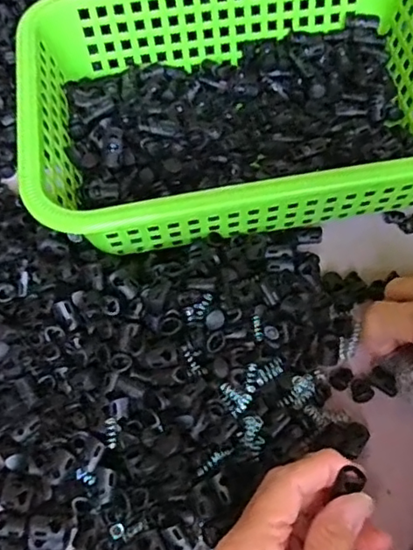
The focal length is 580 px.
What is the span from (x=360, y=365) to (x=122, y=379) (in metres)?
0.15

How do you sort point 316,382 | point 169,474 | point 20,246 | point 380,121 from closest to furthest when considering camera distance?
point 169,474 < point 316,382 < point 20,246 < point 380,121

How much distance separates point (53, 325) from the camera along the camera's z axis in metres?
0.37

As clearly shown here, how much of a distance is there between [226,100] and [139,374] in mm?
249

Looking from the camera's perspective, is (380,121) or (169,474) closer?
(169,474)

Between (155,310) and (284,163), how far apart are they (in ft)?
0.52

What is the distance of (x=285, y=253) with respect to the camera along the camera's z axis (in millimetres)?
394

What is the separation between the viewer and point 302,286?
1.275ft

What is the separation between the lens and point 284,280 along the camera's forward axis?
383 mm

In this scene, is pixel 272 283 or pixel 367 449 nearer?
pixel 367 449

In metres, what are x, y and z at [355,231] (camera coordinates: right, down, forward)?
(0.111, -0.032, 0.429)

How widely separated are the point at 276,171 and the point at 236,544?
27.0 centimetres

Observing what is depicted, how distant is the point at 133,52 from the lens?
48.4cm

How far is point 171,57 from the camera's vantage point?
0.49 metres

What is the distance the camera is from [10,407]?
359 mm

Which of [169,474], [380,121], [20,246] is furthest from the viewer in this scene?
[380,121]

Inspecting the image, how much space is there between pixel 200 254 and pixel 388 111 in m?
0.20

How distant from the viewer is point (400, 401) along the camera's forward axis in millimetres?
342

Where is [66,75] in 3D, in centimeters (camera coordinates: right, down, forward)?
(-10.9, -15.5, 47.4)

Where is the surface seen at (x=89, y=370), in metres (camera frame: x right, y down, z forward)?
(-0.068, 0.057, 0.346)

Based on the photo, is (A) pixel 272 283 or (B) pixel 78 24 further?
(B) pixel 78 24

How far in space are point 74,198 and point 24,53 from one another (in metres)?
0.11

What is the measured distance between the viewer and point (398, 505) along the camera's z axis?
314mm
